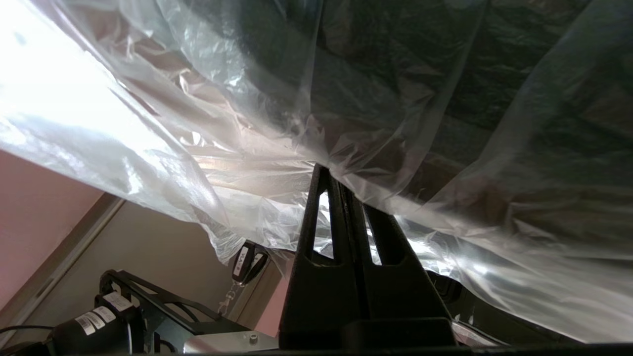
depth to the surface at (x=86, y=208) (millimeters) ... 573
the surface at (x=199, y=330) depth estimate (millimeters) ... 401
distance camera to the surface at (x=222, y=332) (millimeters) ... 403
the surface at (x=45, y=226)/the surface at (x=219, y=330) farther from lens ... surface at (x=45, y=226)
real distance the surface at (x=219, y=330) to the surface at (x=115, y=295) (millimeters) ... 186
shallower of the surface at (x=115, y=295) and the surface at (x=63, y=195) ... surface at (x=115, y=295)
